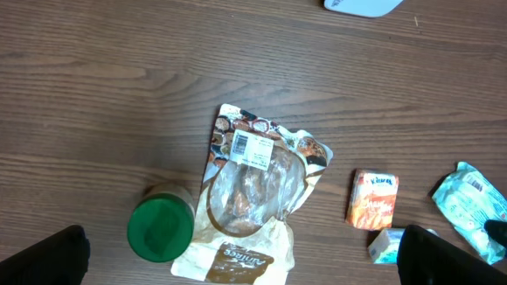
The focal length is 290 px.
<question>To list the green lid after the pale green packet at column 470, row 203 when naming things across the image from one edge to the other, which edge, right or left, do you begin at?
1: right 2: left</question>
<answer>1</answer>
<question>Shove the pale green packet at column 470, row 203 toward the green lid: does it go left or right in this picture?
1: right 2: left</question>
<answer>2</answer>
